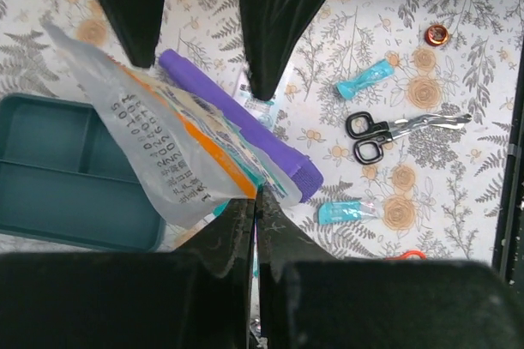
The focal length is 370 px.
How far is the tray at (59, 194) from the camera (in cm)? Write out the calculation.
Physical size ≈ 15.9 cm
Opposite edges: (63, 242), (86, 104)
Size in the image = √((86 - 63)² + (242 - 104)²) = 140 px
Distance from the camera = focal length · physical size / size in the image = 370 · 15.9 / 140 = 42.0 cm
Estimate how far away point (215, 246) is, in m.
0.085
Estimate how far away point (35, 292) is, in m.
0.032
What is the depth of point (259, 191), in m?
0.132
